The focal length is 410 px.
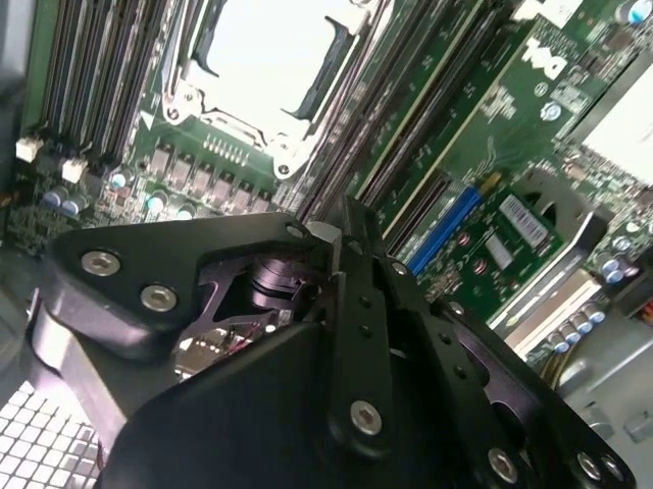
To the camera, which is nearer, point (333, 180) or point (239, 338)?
point (333, 180)

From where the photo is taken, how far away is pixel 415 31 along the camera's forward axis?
163 mm

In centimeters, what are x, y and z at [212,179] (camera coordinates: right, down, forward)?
(-5.5, -3.0, 19.8)

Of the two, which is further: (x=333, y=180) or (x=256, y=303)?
(x=333, y=180)

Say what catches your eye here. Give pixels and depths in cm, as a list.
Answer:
- CPU socket (267,56): 16.4 cm

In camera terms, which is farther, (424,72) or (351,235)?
(424,72)

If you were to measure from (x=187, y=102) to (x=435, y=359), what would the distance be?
0.150 meters

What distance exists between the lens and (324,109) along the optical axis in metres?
0.178

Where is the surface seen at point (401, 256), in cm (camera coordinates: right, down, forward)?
(4.2, 0.8, 22.1)

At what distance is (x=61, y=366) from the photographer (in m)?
0.072

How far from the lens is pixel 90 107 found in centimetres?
18.1

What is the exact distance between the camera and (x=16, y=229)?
0.715ft

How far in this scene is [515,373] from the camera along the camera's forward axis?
0.103 meters

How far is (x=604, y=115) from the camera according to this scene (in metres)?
0.172

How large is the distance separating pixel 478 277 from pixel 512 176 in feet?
0.201

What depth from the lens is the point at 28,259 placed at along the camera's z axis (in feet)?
0.733

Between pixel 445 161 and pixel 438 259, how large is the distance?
48mm
